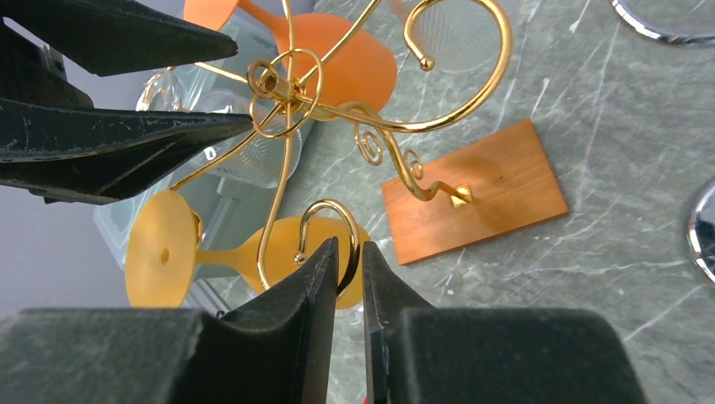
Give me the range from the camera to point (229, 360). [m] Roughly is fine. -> ~0.04 m.
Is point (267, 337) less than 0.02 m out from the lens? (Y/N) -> N.
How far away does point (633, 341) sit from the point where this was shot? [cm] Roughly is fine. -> ~35 cm.
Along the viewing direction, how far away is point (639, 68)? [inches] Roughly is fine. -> ~15 in.
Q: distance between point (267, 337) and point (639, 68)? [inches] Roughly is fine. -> ~19 in.
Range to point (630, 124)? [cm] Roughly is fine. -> ~39 cm.
